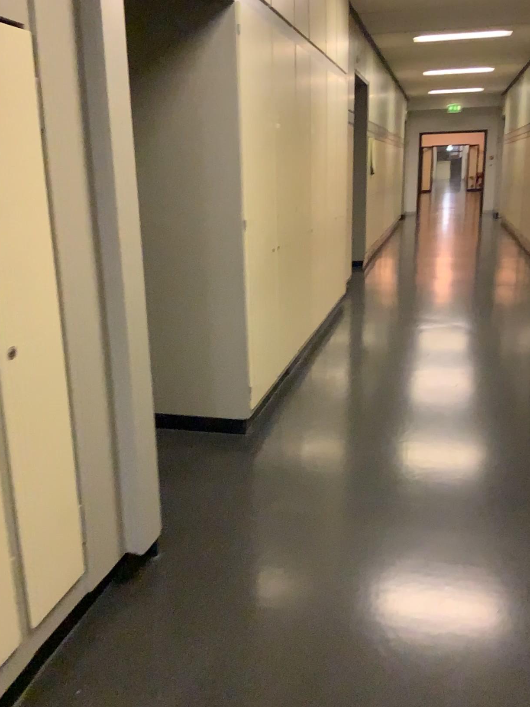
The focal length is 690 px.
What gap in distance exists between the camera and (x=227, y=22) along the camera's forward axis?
10.7 ft

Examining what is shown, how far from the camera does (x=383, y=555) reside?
8.46 feet

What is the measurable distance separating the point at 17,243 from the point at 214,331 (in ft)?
6.26

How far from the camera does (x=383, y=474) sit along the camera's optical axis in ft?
10.7

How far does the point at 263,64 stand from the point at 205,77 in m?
0.65

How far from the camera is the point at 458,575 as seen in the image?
8.03ft

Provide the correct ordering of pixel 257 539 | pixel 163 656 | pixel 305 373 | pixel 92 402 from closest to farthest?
1. pixel 163 656
2. pixel 92 402
3. pixel 257 539
4. pixel 305 373

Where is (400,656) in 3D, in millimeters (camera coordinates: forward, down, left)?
(2049, 898, -402)

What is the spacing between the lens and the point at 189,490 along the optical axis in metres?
3.13

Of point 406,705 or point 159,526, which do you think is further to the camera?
point 159,526

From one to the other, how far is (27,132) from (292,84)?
10.3 feet

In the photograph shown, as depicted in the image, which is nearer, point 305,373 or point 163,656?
point 163,656

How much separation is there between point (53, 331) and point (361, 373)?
3108 mm

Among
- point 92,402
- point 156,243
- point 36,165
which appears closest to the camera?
point 36,165

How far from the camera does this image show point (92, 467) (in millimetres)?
2237

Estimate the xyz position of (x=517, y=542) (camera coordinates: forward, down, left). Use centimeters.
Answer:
(265, 72, -97)

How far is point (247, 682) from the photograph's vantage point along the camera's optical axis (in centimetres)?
195

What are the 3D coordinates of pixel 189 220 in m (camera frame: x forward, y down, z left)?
(3.51, -0.67, 0.39)

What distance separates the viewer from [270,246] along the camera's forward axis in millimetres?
4087

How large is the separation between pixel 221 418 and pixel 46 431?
6.07ft

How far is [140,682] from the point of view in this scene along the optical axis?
1947 millimetres

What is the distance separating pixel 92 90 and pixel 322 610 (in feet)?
5.81

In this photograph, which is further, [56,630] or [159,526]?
[159,526]
